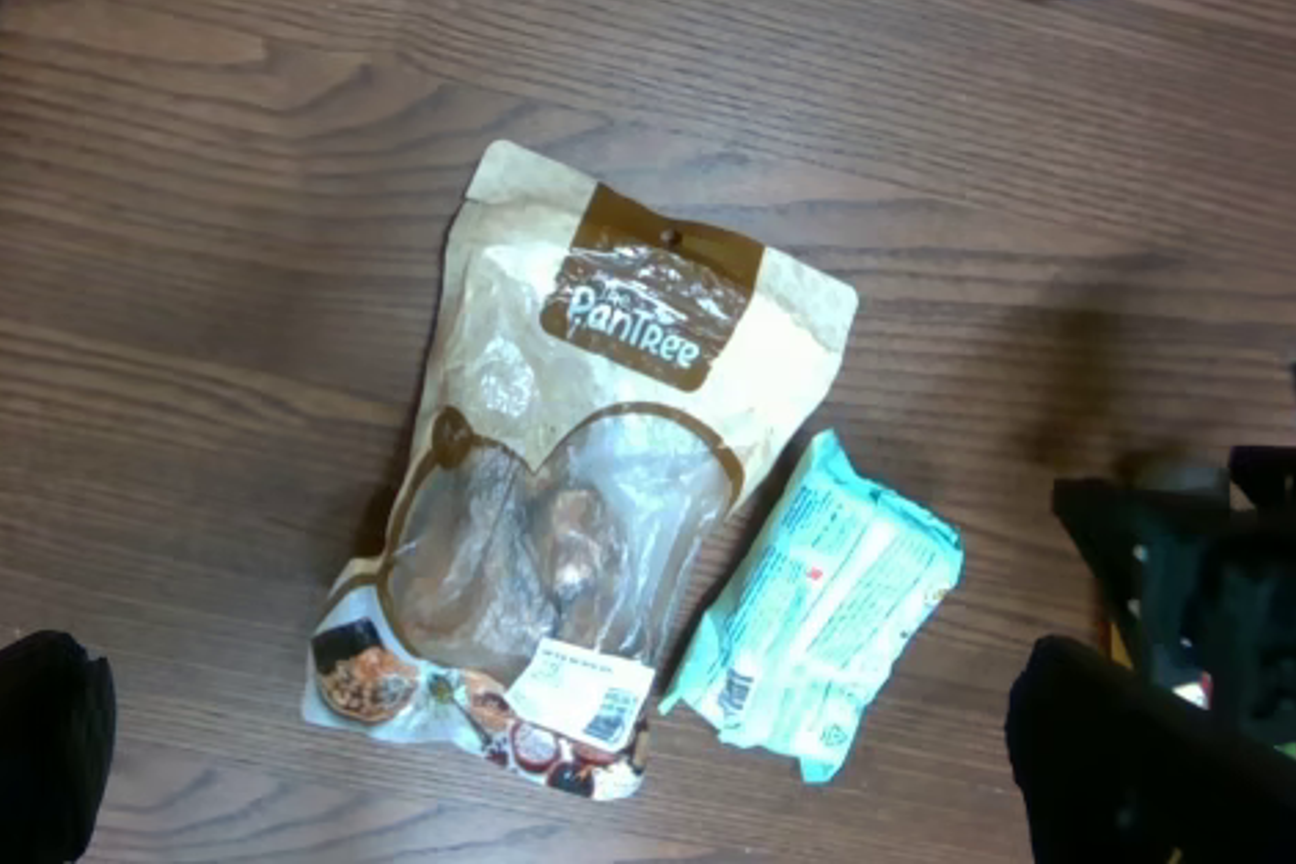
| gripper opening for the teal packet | 2.9 inches |
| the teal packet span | 4.7 inches |
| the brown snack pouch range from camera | 13.2 inches |
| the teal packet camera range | 13.4 inches |
